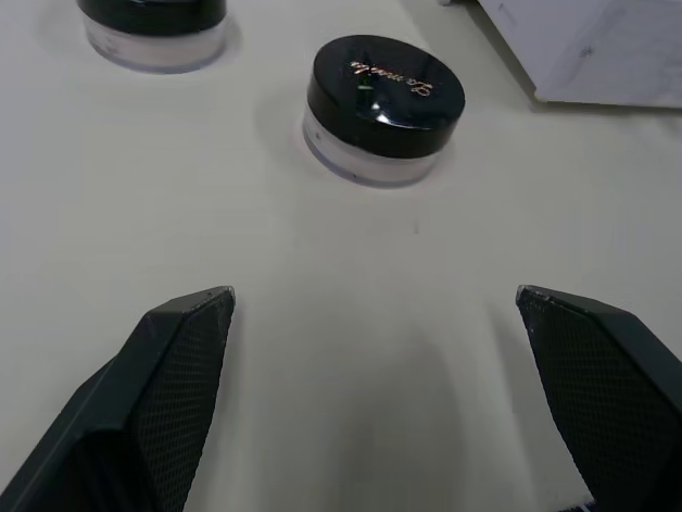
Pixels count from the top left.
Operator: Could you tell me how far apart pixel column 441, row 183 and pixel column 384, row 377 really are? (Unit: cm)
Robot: 7.8 cm
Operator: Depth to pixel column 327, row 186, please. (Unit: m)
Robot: 0.145 m
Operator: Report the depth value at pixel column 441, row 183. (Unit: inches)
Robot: 6.1 in
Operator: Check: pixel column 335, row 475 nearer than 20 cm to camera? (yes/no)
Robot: Yes
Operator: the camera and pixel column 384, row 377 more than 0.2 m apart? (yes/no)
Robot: No
